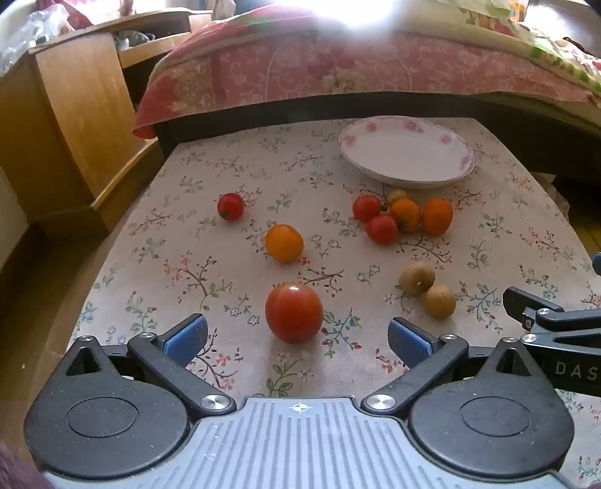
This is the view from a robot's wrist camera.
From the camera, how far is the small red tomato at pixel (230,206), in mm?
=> Somewhere near 286 mm.
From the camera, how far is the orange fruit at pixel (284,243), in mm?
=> Somewhere near 242 mm.
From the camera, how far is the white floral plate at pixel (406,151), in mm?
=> Somewhere near 353 mm.
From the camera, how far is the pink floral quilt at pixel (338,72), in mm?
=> Somewhere near 387 mm.
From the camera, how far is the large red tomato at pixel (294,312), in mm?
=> Somewhere near 181 mm.
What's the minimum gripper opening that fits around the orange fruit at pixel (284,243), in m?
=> Best guess: 0.037 m.
